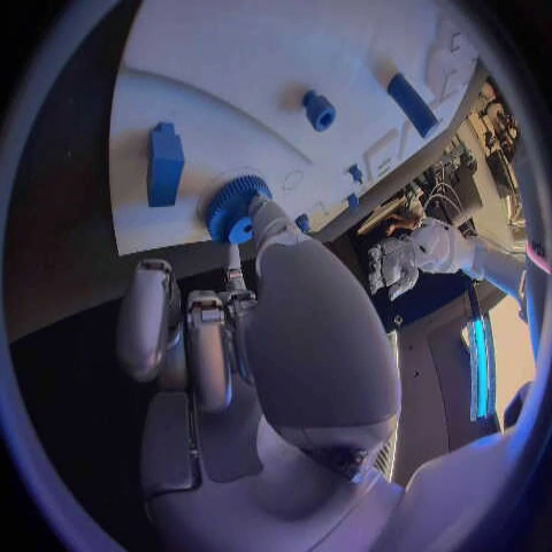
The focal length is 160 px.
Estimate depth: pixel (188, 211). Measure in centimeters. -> 10.3
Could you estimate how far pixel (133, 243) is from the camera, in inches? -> 3.6
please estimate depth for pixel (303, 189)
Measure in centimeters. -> 16.4
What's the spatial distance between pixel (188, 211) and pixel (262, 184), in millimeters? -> 62
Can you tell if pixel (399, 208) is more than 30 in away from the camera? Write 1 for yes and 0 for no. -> 1
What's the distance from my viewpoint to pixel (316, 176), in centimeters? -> 15.3
